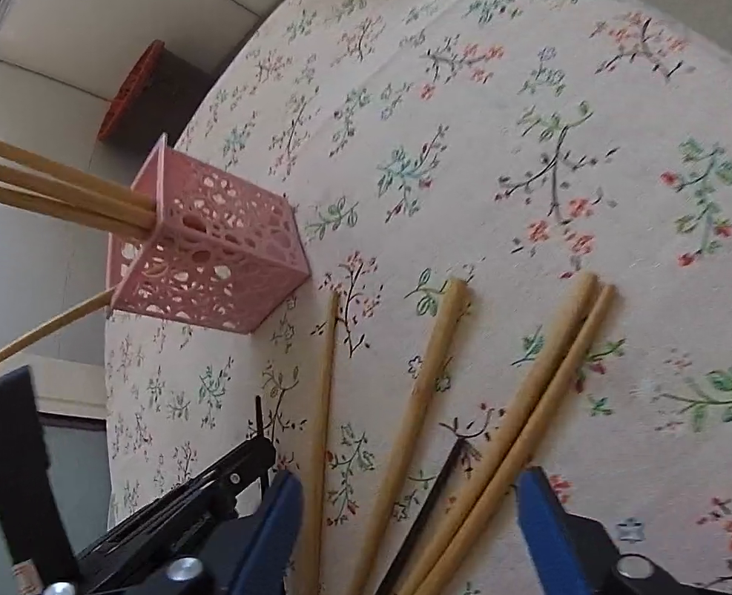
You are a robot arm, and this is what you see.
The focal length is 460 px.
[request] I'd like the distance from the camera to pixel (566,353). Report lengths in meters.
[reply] 0.154 m
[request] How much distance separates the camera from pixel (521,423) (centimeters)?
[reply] 15.9 cm
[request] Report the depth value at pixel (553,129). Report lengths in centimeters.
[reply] 18.4 cm
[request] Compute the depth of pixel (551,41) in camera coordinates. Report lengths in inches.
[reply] 7.7 in
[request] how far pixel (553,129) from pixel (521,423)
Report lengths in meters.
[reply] 0.129 m
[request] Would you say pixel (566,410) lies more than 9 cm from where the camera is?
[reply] yes
